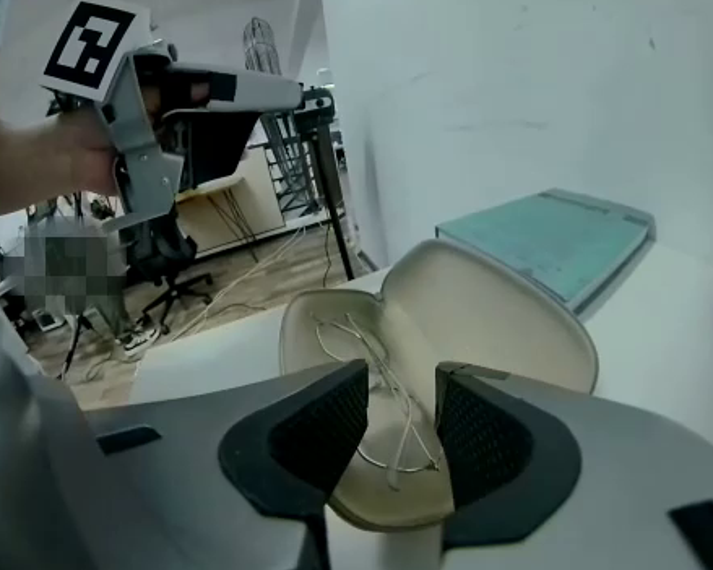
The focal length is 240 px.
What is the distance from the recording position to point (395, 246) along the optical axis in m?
1.11

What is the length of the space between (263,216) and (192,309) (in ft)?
3.71

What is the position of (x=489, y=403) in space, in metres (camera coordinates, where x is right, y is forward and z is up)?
(0.041, 0.071, -0.040)

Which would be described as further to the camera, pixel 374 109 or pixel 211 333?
pixel 374 109

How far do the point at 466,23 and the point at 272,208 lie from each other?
2403mm

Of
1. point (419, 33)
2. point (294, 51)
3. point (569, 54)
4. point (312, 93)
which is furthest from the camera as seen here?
point (294, 51)

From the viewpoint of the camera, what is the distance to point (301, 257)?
6.801 ft

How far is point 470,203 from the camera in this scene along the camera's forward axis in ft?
1.70

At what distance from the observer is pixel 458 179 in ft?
1.71

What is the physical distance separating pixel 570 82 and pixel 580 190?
0.17 m

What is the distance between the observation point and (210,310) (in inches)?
67.19

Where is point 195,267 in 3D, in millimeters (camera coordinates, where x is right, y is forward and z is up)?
(-1629, 2359, 132)

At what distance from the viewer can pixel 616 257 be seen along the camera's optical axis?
0.487 feet

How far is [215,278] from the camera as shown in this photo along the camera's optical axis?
207.7 centimetres

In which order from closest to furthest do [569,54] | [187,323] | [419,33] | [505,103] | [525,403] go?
[525,403] → [569,54] → [505,103] → [419,33] → [187,323]

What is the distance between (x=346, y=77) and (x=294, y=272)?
136.5 cm

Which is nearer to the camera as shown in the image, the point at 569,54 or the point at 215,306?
the point at 569,54

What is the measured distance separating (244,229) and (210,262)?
0.48 meters

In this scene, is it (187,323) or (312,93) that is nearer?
(312,93)

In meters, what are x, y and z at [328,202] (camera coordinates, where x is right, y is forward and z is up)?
(-0.126, 1.030, 0.353)

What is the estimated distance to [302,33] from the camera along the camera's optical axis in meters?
1.72

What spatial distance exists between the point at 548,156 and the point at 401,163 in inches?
21.84

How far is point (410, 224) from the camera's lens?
885mm
